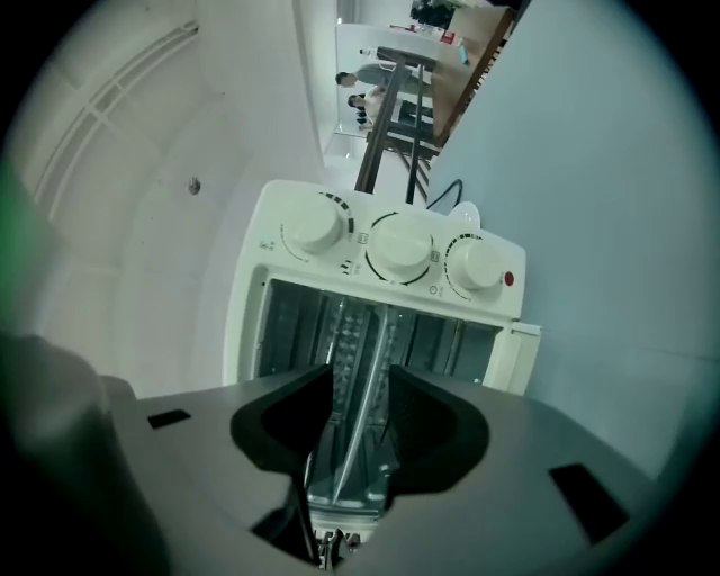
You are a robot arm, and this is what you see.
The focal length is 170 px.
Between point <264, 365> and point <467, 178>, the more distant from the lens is point <467, 178>.
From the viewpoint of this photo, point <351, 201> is 116 millimetres away.
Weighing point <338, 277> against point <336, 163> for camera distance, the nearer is point <338, 277>.
